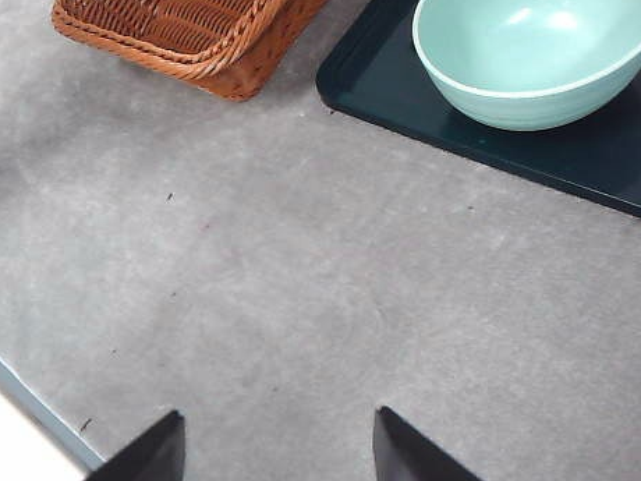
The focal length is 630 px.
If I'm the end effector, what's the offset to the dark tray located at column 637, row 156 from my fingertips (inches)? Roughly is fine.
right: 7 in, then up: 1 in, then forward: 8 in
To center the gripper's aim on the brown wicker basket located at column 211, row 17, which vertical direction in the camera picture?
up
State the lateral offset of the brown wicker basket located at column 211, row 17 with respect to the gripper tips. [inches] Roughly is fine.
left: 2 in
Does the TCP fall short of the brown wicker basket located at column 211, row 17 after 10 in along its heading? Return a boolean.
true
